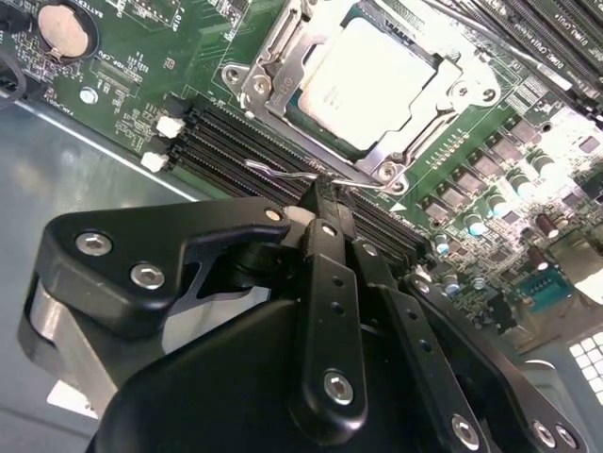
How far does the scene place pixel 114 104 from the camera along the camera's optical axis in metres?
0.174

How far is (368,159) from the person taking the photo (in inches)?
6.75

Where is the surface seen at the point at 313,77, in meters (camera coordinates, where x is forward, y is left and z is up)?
(0.152, -0.006, 0.060)

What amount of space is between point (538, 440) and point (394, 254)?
0.136 meters

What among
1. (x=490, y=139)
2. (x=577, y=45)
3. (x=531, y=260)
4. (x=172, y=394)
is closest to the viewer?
(x=172, y=394)

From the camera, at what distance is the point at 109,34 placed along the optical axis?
0.510 ft

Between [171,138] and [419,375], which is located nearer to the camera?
[419,375]

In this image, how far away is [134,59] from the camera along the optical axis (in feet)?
0.528

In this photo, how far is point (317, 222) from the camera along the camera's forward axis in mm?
121

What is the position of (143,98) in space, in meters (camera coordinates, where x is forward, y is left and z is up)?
(0.171, 0.072, 0.058)

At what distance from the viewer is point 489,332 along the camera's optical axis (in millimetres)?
229

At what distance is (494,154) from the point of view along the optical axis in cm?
17.0

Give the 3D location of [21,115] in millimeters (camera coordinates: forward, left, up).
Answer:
(167, 126, 49)

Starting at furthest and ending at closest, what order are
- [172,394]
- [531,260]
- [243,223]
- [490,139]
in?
[531,260] → [490,139] → [243,223] → [172,394]

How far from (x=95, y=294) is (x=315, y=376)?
41 millimetres

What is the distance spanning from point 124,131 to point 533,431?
0.628 feet

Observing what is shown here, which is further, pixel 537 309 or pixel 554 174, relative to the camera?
pixel 537 309

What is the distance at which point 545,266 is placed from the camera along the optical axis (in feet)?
0.638

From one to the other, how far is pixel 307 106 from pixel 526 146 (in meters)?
0.101

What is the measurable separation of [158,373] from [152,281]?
0.018m

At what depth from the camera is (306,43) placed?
0.145 meters

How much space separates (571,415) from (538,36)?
16.6 centimetres

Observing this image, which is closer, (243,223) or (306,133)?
(243,223)
